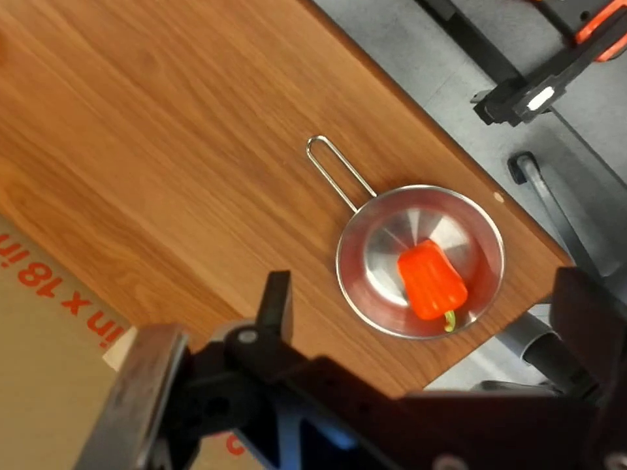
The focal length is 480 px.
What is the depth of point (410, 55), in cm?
110.5
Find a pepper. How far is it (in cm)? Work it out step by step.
Pixel: (432, 279)
Edges: (408, 248), (456, 324)
Apparent size = √((456 − 408)² + (324 − 248)²) = 90 px
Actual size ≈ 7.4 cm
Distance from the camera = focal length × actual size ÷ apparent size = 480 × 7.4 ÷ 90 = 39.5 cm
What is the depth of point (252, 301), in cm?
46.7
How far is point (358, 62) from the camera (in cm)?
37.3
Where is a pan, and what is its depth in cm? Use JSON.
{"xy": [386, 258], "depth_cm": 42.3}
